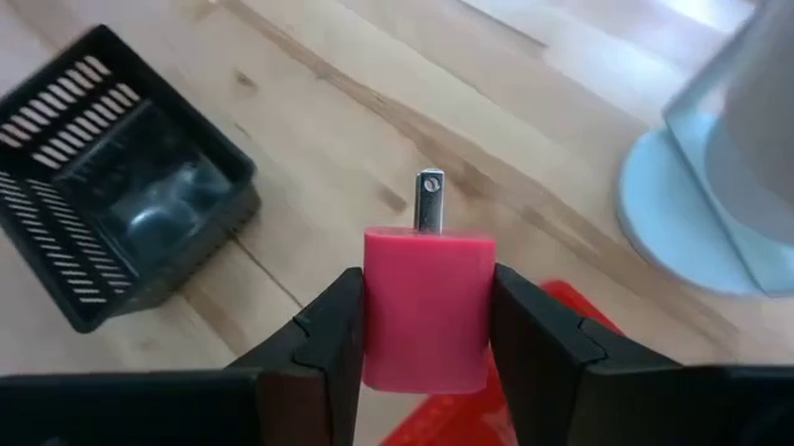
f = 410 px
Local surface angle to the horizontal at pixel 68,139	79 deg
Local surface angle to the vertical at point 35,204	11 deg
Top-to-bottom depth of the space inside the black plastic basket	5.2 cm
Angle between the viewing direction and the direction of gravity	19 deg
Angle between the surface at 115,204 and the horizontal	2 deg
